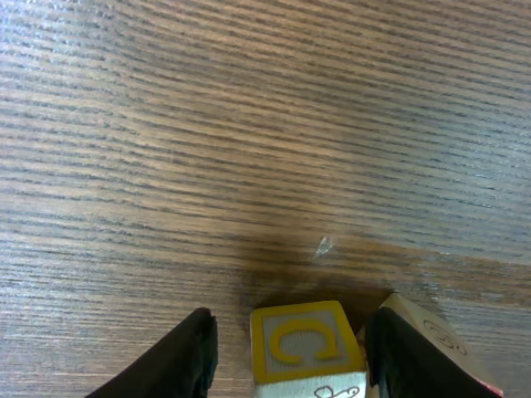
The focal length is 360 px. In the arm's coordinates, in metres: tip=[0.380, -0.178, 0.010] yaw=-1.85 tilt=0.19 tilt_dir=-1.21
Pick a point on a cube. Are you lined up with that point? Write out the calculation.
Cube: at (308, 355)
Spot straight below the gripper: (285, 284)
Error right in the picture: about 0.003 m
Error up in the picture: about -0.008 m
Picture right, in the arm's axes = (cos(yaw), sin(yaw)) = (cos(-1.85), sin(-1.85)) = (-0.276, -0.961)
Picture up, in the arm's axes = (-sin(yaw), cos(yaw)) = (0.961, -0.276)
Move = error right * picture right + error up * picture up = 0.003 * (-0.276, -0.961) + (-0.008) * (0.961, -0.276) = (-0.009, -0.001) m
Target = tip + move = (0.380, -0.178) + (-0.009, -0.001) = (0.371, -0.179) m
Distance to move = sqrt((-0.009)^2 + (-0.001)^2) = 0.009 m
Lined up (within 0.02 m)? 0.009 < 0.02, so yes
